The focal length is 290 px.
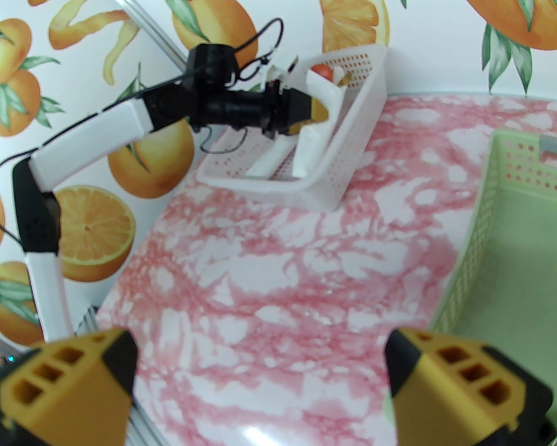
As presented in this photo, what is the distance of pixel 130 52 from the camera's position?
66.9 centimetres

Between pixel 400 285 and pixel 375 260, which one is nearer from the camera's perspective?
pixel 400 285

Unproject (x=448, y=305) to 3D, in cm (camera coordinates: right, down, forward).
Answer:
(14.5, 7.3, 17.9)

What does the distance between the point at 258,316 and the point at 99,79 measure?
0.710m

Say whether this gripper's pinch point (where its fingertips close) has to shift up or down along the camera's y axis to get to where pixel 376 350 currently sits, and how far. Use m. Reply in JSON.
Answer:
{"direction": "down", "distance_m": 0.093}

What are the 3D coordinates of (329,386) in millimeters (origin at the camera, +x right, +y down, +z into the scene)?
(71, 184, 255)

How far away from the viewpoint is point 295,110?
39.5 centimetres

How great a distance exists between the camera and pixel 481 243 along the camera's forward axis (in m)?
0.224

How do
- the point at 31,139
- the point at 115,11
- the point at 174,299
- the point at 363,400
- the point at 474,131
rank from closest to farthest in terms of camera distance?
the point at 363,400 < the point at 474,131 < the point at 174,299 < the point at 31,139 < the point at 115,11

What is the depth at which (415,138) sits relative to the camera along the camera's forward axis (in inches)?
15.31

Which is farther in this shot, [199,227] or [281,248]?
[199,227]

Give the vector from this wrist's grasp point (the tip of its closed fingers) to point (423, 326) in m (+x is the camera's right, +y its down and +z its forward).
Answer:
(0.159, 0.067, 0.147)

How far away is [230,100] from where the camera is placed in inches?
15.57

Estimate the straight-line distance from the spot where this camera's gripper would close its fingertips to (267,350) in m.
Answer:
0.266

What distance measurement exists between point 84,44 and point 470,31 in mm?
884

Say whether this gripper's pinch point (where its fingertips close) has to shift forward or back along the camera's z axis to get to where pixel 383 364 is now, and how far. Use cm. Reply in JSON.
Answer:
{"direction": "forward", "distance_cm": 14.8}

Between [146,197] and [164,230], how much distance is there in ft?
0.566

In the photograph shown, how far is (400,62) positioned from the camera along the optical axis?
1.441 ft

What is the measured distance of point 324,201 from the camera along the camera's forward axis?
1.218 ft

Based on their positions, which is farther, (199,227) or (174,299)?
(199,227)

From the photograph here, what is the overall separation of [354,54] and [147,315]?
64.2 centimetres

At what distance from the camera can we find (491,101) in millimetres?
325

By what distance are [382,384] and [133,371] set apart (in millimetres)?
243

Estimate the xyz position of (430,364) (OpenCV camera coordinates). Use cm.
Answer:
(4.8, 4.4, 6.2)

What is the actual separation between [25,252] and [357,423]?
1.462 ft

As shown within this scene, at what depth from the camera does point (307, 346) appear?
0.301 m

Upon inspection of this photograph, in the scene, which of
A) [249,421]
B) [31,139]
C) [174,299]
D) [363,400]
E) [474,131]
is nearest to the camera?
[363,400]
